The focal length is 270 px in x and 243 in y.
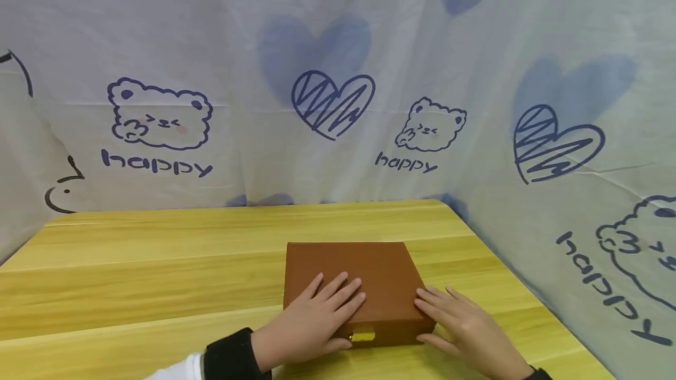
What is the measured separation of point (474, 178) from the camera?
72.2 centimetres

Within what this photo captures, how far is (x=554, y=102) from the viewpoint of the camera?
508 millimetres

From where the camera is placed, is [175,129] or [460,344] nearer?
[460,344]

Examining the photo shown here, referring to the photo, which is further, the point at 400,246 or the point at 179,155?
the point at 179,155

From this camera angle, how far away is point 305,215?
26.87 inches

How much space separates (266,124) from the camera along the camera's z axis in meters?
0.578

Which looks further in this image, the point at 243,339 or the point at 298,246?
the point at 298,246

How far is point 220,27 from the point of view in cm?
44.9

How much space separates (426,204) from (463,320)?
0.512m

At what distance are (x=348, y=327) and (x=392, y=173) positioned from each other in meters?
0.490

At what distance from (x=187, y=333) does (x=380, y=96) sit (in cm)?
60.2

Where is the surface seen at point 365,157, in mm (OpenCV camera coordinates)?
(67, -96, 694)

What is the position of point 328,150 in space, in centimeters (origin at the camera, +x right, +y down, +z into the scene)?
(-2.8, -10.9, 65.8)

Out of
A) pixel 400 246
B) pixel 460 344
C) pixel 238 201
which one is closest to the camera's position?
pixel 460 344

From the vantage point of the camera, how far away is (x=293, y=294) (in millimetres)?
397

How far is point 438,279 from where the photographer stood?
566mm

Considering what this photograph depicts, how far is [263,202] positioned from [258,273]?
0.259 meters

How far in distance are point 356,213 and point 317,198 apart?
0.405 feet

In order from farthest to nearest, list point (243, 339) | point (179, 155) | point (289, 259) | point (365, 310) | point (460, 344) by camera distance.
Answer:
point (179, 155)
point (289, 259)
point (365, 310)
point (460, 344)
point (243, 339)

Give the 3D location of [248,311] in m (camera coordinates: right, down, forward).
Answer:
(-0.148, 0.216, 0.428)

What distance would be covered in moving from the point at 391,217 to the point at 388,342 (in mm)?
369

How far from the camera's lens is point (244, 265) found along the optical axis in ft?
1.713

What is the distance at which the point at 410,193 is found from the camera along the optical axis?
0.834 meters
